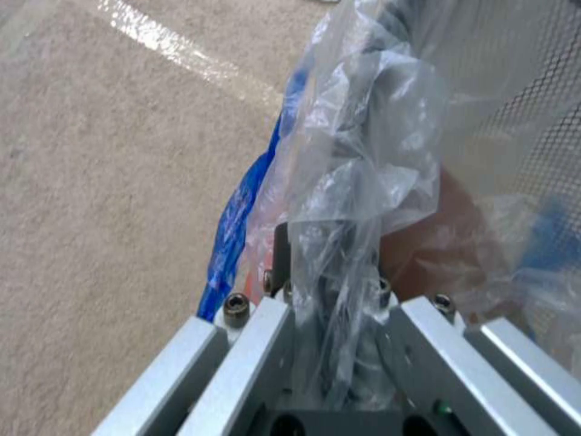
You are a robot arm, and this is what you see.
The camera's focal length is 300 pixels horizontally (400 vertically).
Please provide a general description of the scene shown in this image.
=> The view looks down past metallic gripper parts toward crinkled, transparent plastic with a strip of shiny blue material along its left side. A dark mesh surface and reddish-brown and blue shapes are visible on the right. A beige, carpet-like floor with a strip of clear, glossy tape fills the left side.
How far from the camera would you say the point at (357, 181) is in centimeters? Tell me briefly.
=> The camera is 10.5cm from the point at (357, 181).
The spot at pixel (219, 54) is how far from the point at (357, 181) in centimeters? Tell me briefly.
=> About 45.0cm apart.
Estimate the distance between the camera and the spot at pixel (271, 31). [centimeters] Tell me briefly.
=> The camera is 51.2cm from the spot at pixel (271, 31).
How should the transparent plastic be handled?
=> It should be held gently and lifted slowly, as thin plastic may tear or snag.
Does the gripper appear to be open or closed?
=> Partly open, with plastic between its jaws.
